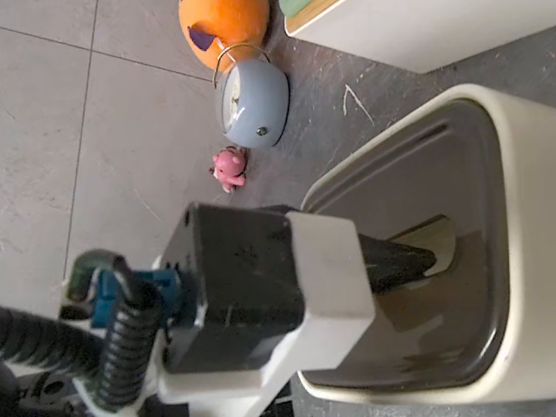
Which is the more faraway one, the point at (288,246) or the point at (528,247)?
The point at (528,247).
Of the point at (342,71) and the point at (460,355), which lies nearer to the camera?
The point at (460,355).
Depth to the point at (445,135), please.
Approx. 21 cm.
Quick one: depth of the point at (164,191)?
Approx. 85 cm.
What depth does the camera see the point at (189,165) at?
Approx. 86 cm.
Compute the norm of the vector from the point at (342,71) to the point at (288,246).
Approx. 36 cm.
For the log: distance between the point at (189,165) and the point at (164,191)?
Approx. 5 cm.
